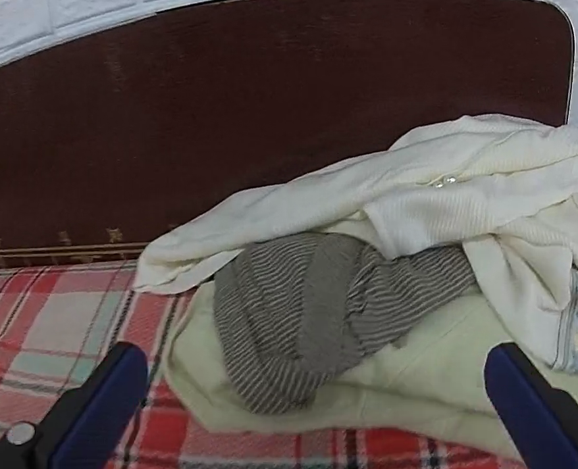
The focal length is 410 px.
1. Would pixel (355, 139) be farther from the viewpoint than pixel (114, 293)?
No
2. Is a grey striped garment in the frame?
Yes
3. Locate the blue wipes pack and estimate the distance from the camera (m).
I'd need a view that shows the blue wipes pack, and this one doesn't.
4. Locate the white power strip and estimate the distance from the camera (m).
I can't spot any white power strip.
